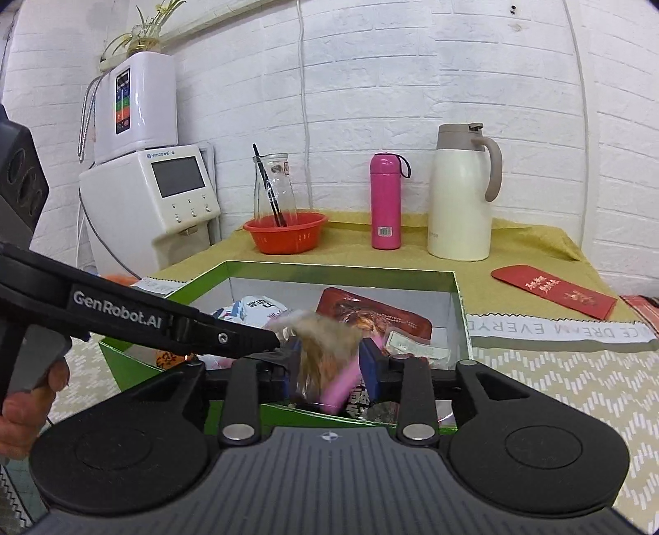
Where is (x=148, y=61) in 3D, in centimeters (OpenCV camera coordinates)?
(-46.8, -52.7, 54.9)

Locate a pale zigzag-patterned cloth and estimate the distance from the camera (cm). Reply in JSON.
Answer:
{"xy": [577, 382], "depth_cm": 20.0}

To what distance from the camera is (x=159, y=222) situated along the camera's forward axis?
629mm

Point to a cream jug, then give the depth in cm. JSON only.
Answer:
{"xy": [463, 193], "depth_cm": 50.0}

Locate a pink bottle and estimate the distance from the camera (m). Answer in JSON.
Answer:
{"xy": [386, 202], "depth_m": 0.600}

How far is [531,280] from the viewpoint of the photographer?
415mm

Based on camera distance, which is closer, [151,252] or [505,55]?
[505,55]

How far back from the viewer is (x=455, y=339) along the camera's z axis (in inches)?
9.23

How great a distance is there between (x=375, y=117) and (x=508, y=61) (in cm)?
33.9

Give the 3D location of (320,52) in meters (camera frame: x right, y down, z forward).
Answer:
(-0.026, -0.509, 0.599)

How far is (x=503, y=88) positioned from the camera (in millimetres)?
493

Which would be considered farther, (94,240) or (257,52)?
(94,240)

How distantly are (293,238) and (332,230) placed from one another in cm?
14.8

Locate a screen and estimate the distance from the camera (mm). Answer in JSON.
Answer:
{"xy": [178, 175], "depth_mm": 690}

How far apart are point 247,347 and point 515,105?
67.9cm

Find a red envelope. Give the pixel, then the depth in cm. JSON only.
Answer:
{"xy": [553, 290], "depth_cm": 37.8}

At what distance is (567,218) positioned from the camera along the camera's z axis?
529 mm

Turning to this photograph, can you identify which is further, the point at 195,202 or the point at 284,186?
the point at 195,202

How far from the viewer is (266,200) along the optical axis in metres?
0.630

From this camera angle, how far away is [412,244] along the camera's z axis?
0.646 meters

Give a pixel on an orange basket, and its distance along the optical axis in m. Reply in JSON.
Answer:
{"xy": [286, 232], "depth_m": 0.588}

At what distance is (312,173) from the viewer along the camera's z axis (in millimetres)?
711

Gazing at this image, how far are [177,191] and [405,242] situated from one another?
55.8 cm
